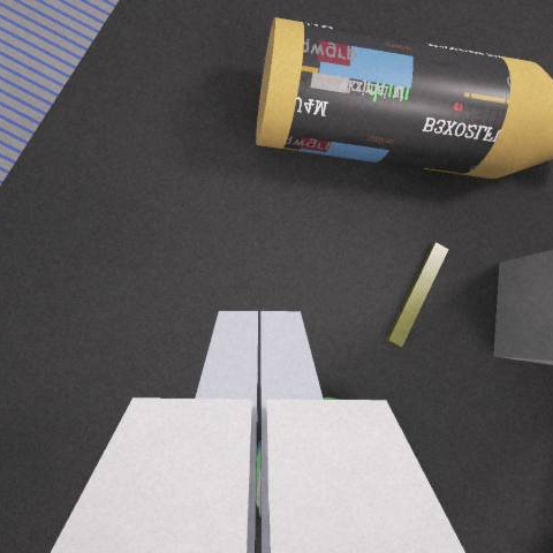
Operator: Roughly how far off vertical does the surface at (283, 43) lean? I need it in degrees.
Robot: About 84 deg.
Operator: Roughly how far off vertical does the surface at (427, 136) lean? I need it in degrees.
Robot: About 36 deg.
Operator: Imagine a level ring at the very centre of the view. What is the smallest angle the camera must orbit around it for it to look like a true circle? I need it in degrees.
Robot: About 12 deg.
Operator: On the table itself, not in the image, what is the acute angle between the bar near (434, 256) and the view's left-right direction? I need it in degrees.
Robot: About 62 deg.
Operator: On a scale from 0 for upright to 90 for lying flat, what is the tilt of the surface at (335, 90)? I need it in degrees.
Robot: About 62 deg.
